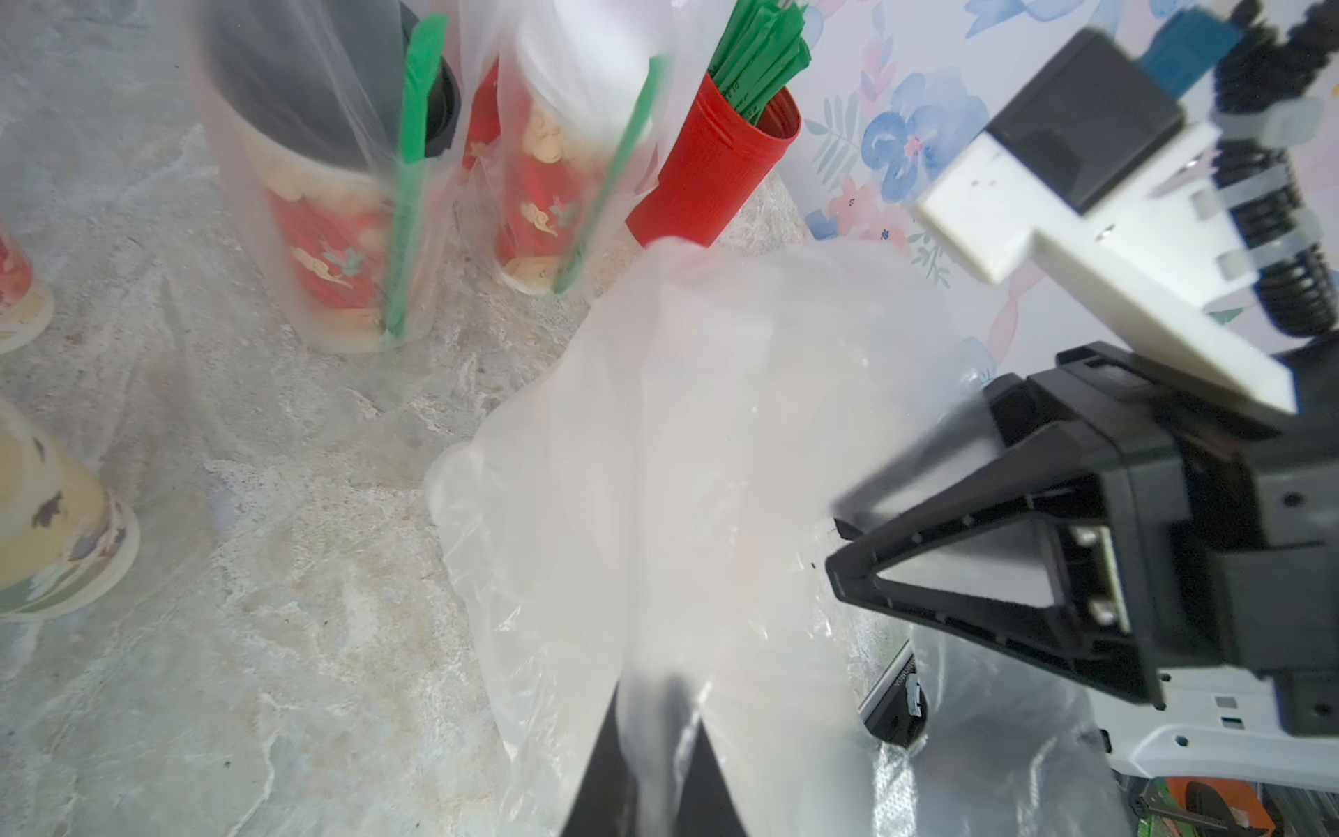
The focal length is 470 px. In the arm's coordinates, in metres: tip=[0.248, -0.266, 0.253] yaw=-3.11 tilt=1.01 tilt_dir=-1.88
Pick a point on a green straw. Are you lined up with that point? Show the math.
Green straw: pixel (429, 33)
Where the gripper would land, going straight down: (472, 678)
Gap right in the picture ≈ -0.075 m
Gap up in the picture ≈ 0.161 m
Picture right, in the arm's axes = (cos(yaw), sin(yaw)) = (cos(-3.11), sin(-3.11)) = (-1.000, -0.032)
Picture up, in the arm's axes = (-sin(yaw), cos(yaw)) = (0.032, -1.000)
Move = gap right * picture right + gap up * picture up = -0.075 * (-1.000, -0.032) + 0.161 * (0.032, -1.000) = (0.080, -0.159) m
New position = tip + move = (0.248, -0.266) + (0.080, -0.159) = (0.328, -0.425) m
Length of the move = sqrt(0.080^2 + (-0.159)^2) = 0.178 m
Lined up (within 0.02 m)? 0.178 >= 0.02, so no
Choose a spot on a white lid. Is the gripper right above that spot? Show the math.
White lid: pixel (583, 42)
Where the gripper would land, going straight down: (472, 678)
Gap right in the picture ≈ -0.024 m (measured in the arm's xy plane; from this camera angle, the point appears right of the landing spot)
Gap up in the picture ≈ 0.260 m
Picture right, in the arm's axes = (cos(yaw), sin(yaw)) = (cos(-3.11), sin(-3.11)) = (-1.000, -0.032)
Picture up, in the arm's axes = (-sin(yaw), cos(yaw)) = (0.032, -1.000)
Move = gap right * picture right + gap up * picture up = -0.024 * (-1.000, -0.032) + 0.260 * (0.032, -1.000) = (0.032, -0.259) m
New position = tip + move = (0.248, -0.266) + (0.032, -0.259) = (0.280, -0.525) m
Length of the move = sqrt(0.032^2 + (-0.259)^2) = 0.261 m
Lined up (within 0.02 m)? 0.261 >= 0.02, so no
